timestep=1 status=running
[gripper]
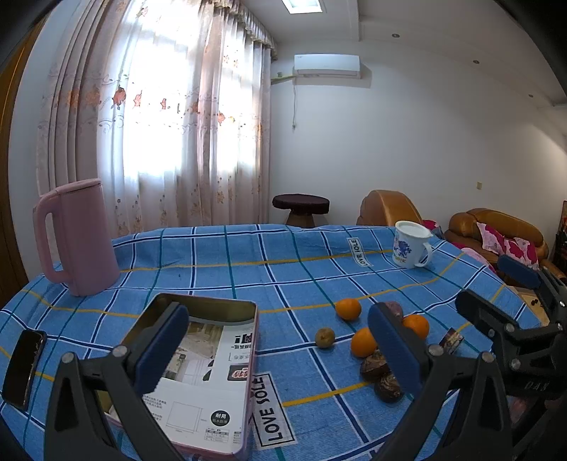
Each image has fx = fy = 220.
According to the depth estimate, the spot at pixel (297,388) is 7.8 inches from the camera.
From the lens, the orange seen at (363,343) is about 9.0 inches away.
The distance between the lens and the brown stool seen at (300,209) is 85.1 inches.
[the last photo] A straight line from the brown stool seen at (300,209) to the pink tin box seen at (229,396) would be 81.1 inches long.
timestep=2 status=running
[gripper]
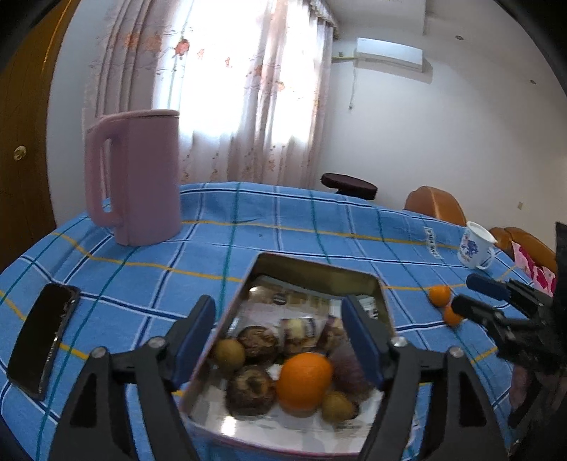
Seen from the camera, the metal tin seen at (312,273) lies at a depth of 10.0 inches.
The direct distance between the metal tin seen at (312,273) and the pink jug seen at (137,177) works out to 11.2 inches.
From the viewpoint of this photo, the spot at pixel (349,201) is 18.1 inches away.
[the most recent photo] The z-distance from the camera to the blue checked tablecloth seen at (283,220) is 16.7 inches.
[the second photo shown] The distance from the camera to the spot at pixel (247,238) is 14.7 inches.
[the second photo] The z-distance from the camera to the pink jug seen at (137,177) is 10.3 inches.
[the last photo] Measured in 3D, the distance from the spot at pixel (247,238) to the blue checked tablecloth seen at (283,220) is 3.5 inches.
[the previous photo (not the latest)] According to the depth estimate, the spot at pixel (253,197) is 92.4 inches from the camera.
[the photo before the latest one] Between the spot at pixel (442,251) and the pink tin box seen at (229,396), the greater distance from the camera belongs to the spot at pixel (442,251).
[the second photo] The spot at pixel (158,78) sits 25.8 inches from the camera.
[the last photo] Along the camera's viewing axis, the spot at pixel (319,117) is 83.5 inches out.
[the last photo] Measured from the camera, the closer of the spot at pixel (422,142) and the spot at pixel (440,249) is the spot at pixel (440,249).
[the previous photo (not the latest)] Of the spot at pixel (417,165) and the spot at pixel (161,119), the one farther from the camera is the spot at pixel (417,165).
